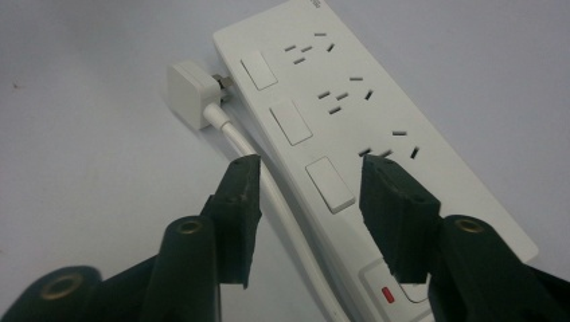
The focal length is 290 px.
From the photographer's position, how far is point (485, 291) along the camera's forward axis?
0.051 m

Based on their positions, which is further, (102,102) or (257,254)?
(102,102)

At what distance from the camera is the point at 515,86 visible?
0.639 ft

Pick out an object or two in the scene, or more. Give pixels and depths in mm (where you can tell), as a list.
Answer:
- red indicator (387, 294): 129 mm
- white cable (276, 192)

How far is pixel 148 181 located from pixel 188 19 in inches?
5.66

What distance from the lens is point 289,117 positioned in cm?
17.1

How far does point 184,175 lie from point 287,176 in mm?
71

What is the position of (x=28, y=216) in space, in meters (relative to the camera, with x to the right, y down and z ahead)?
(-0.162, 0.035, 0.184)

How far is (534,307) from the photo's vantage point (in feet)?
0.158

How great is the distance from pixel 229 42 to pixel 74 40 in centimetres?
14.6

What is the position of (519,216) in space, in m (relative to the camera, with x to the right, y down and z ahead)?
(0.132, 0.031, 0.162)

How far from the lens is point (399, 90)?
173 mm

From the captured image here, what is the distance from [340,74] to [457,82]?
8.6cm

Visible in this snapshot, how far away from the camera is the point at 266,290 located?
6.22 inches

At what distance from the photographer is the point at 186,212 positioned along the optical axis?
178 millimetres

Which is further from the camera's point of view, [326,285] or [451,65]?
[451,65]

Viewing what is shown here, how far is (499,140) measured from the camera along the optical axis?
0.181 m
